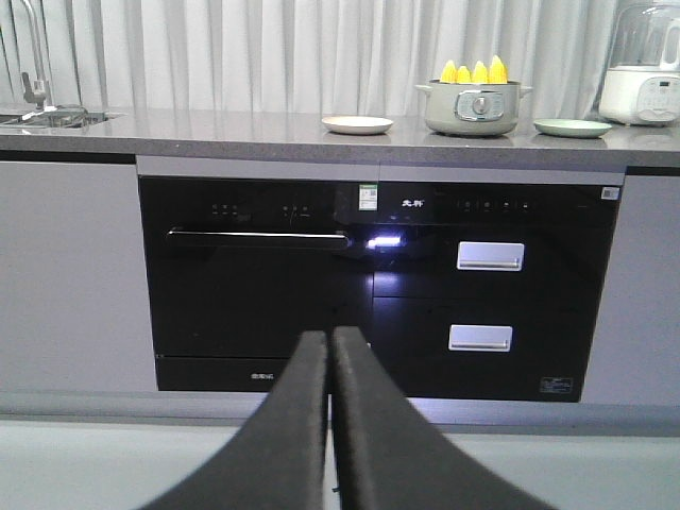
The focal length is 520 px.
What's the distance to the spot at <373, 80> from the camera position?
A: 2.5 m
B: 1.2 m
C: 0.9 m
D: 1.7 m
D
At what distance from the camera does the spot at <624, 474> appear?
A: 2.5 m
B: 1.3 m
B
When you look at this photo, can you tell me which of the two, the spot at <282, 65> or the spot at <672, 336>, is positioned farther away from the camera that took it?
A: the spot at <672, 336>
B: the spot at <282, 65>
B
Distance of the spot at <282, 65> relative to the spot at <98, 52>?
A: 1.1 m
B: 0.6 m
B
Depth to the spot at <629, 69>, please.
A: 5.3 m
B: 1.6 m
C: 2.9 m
B
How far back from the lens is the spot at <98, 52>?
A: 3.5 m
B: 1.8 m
B
